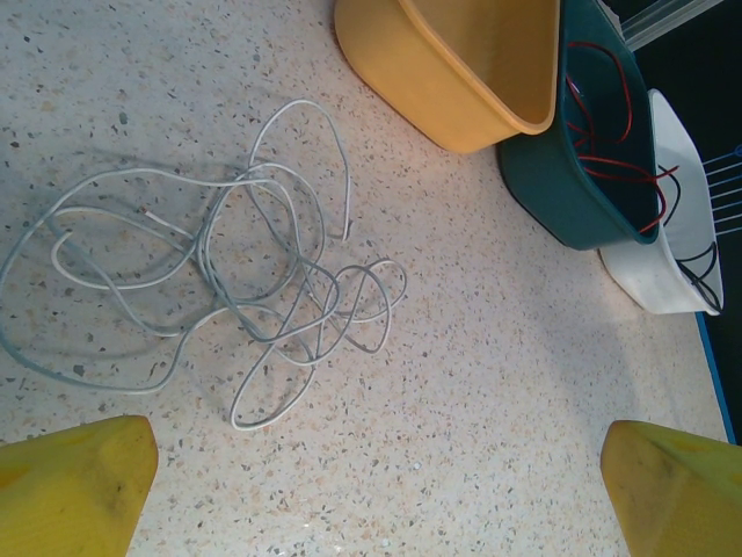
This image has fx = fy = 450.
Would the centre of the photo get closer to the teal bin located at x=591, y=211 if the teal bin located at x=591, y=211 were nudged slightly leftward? yes
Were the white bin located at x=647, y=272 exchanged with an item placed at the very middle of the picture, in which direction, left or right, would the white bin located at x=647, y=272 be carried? left
